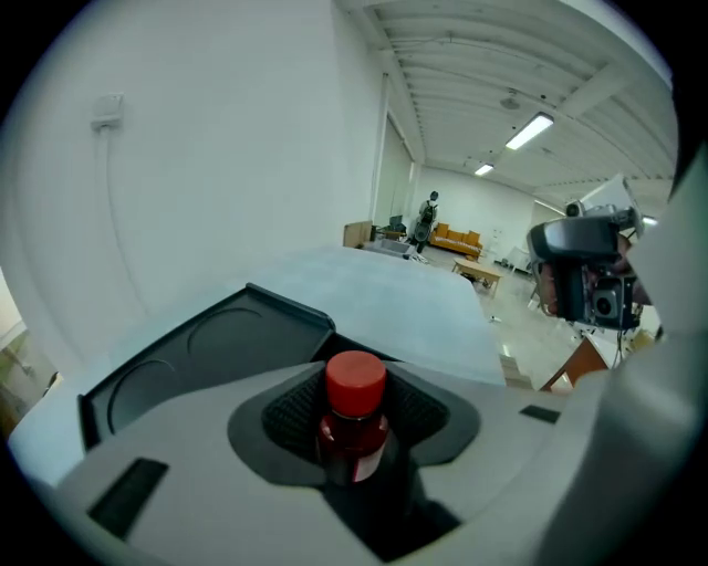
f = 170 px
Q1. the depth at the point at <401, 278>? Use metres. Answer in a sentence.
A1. The point at <401, 278> lies at roughly 0.451 m from the camera.

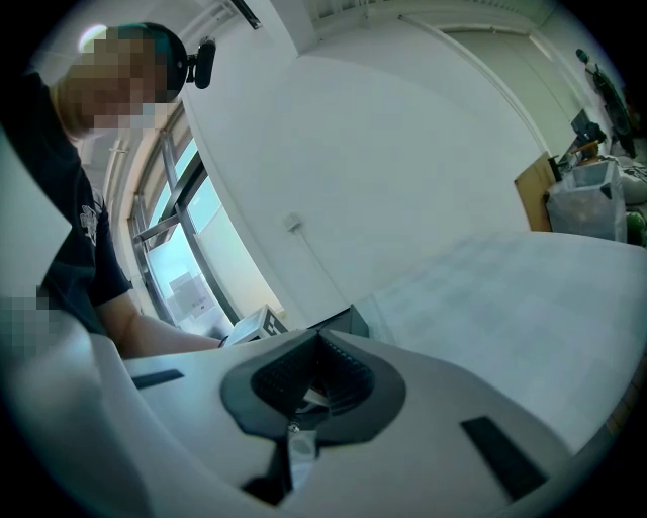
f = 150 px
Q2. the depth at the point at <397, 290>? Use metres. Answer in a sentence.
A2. The point at <397, 290> lies at roughly 0.462 m from the camera.

